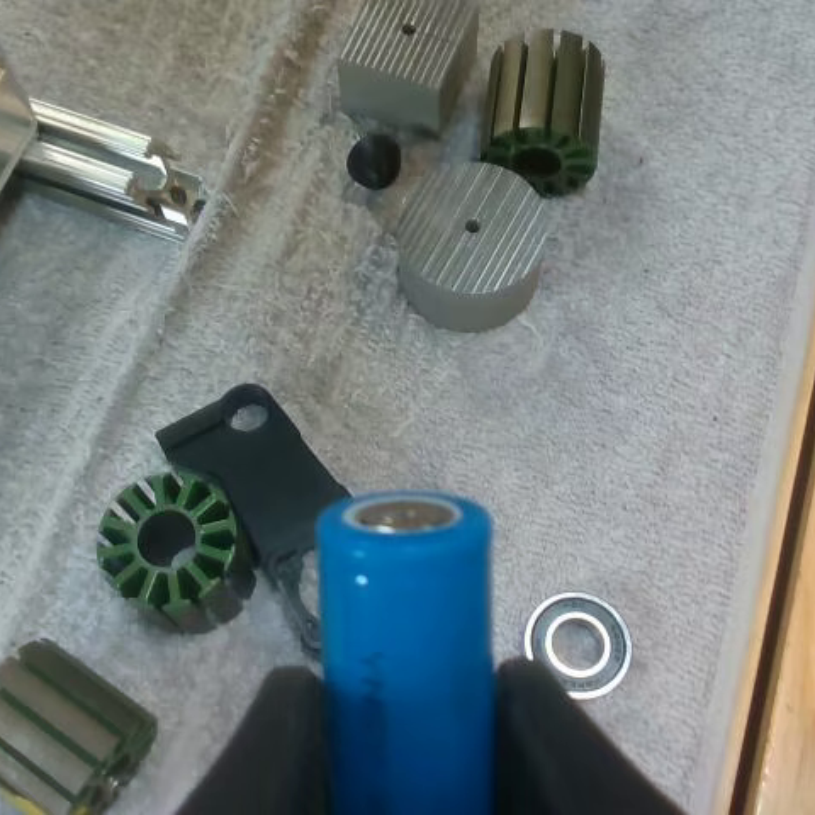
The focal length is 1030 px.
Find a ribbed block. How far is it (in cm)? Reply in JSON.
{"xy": [411, 50], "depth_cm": 36.3}
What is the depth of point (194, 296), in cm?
36.5
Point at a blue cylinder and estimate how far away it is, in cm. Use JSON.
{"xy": [403, 556], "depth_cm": 8.3}
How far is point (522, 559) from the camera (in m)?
0.33
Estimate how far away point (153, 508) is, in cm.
29.8
